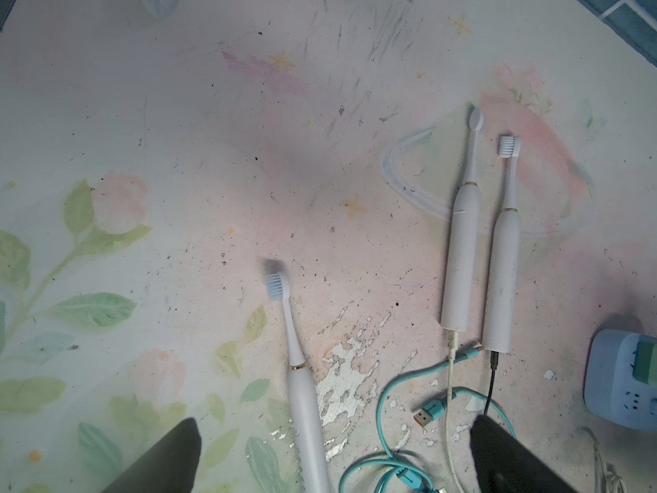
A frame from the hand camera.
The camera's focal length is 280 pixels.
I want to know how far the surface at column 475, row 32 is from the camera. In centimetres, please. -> I'd say 30.5 centimetres.
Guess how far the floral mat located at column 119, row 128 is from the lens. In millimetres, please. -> It's 228 millimetres away.
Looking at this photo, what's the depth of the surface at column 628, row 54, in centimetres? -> Close to 35.0 centimetres.
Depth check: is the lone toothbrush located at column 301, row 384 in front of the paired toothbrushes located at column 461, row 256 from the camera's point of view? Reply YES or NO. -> YES
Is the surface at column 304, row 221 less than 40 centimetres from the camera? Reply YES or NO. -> YES
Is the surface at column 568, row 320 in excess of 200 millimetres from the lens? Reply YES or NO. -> YES
